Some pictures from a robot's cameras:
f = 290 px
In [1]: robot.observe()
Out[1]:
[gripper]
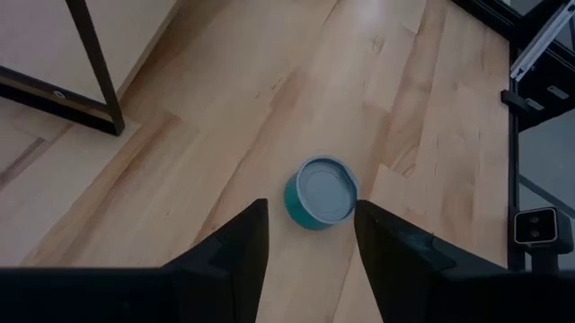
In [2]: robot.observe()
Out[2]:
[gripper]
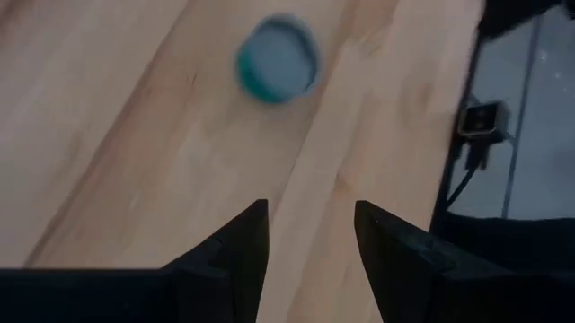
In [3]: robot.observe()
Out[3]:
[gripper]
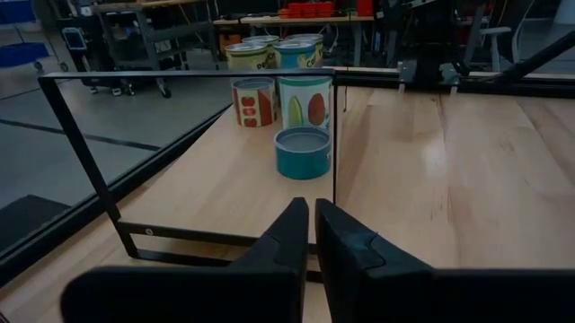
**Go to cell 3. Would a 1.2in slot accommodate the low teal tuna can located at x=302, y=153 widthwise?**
no

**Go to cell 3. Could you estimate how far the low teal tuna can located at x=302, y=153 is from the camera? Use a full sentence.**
The camera is separated from the low teal tuna can located at x=302, y=153 by 11.8in.

